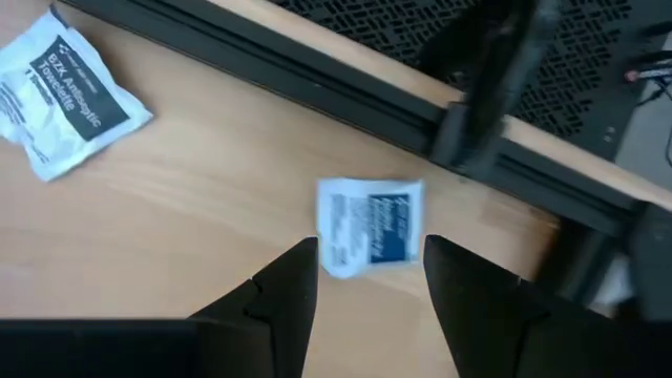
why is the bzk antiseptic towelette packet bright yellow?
it isn't yellow, the packet is white with a dark label panel.
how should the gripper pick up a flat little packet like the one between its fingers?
pinch its edges gently
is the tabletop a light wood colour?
yes, it's a light wood-coloured surface.
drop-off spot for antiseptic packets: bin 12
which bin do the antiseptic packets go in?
bin 12
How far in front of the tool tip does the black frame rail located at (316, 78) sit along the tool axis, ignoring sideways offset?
About 5.0 cm.
